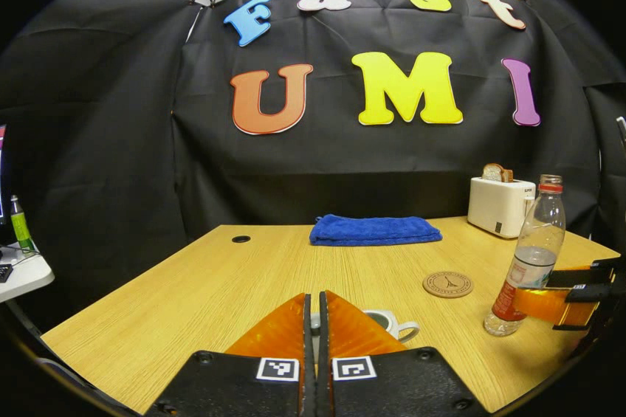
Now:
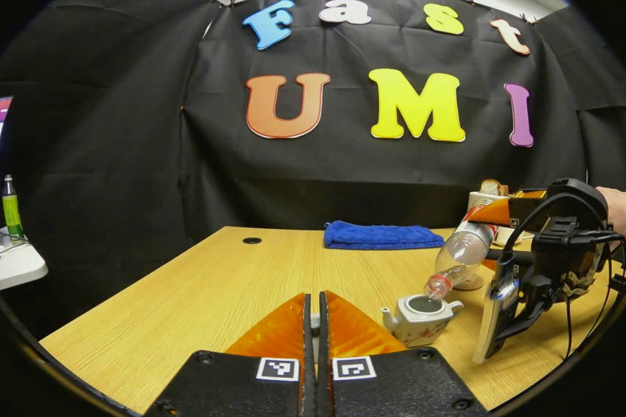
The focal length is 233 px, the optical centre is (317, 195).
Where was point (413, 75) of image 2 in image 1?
[400, 56]
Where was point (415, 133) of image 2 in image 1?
[407, 118]
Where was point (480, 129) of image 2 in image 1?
[479, 109]
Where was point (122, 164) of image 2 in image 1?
[118, 174]
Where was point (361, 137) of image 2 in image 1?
[349, 126]
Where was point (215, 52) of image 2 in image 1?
[199, 54]
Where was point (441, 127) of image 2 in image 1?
[434, 109]
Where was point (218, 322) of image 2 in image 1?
[184, 321]
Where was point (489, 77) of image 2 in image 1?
[484, 53]
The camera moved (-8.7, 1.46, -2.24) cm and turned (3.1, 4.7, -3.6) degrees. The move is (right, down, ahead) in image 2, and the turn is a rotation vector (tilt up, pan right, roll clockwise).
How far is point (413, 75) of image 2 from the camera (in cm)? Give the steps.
In image 1: (400, 56)
Lens distortion: too large to triangulate
Depth ~ 66.5 cm
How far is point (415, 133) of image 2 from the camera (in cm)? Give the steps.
In image 1: (407, 118)
Lens distortion: too large to triangulate
Depth ~ 68.7 cm
